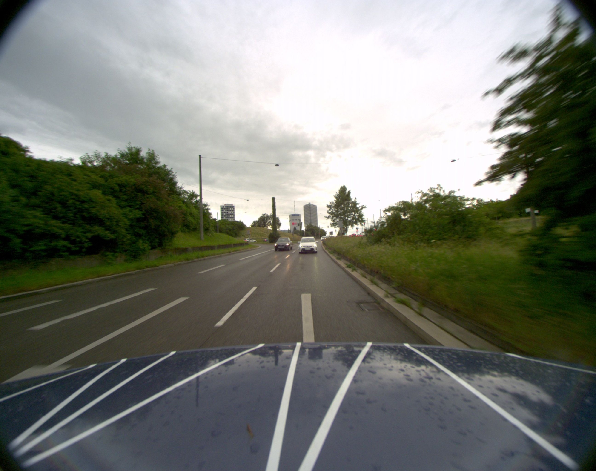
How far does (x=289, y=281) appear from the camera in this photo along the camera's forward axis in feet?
26.3

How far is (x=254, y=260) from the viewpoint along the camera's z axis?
16.2 meters

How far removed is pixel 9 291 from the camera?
6094mm

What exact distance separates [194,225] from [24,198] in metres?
16.7

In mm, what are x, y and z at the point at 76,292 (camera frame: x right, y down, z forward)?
(-7617, 1870, 7157)

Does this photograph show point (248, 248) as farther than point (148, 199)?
Yes

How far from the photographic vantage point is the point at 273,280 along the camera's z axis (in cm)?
824

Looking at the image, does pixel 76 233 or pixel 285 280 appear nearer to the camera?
pixel 285 280

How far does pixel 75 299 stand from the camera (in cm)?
630

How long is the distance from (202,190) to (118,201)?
44.8 ft

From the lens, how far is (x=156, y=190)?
13.8m

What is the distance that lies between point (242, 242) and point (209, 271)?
73.2ft

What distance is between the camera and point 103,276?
8.73 m

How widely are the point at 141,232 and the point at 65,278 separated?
5.72m

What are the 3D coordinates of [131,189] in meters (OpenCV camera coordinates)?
(-10.04, -2.88, 12.57)

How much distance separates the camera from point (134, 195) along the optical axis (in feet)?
41.7

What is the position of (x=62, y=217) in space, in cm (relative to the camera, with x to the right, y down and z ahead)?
(-1022, -89, 902)

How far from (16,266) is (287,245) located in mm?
19292

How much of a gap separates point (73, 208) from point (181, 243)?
36.0 ft

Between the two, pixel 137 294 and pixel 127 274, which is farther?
pixel 127 274

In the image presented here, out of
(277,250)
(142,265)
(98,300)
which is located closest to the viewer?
(98,300)

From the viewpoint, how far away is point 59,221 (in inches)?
358

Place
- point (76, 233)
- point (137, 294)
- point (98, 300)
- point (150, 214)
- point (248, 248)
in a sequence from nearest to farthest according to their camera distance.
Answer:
point (98, 300) → point (137, 294) → point (76, 233) → point (150, 214) → point (248, 248)
